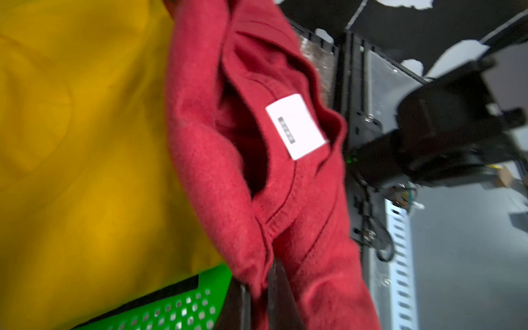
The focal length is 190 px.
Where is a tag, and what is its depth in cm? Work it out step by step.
Location: (288, 112)
Endpoints: (281, 98), (310, 152)
Apparent span = √((310 - 281)² + (152 - 98)²) = 61 px
Real span ≈ 3.8 cm
Depth = focal length · real span / apparent span = 190 · 3.8 / 61 = 11.8 cm
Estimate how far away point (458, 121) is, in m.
0.138
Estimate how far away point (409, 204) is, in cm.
29.0
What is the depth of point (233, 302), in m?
0.065
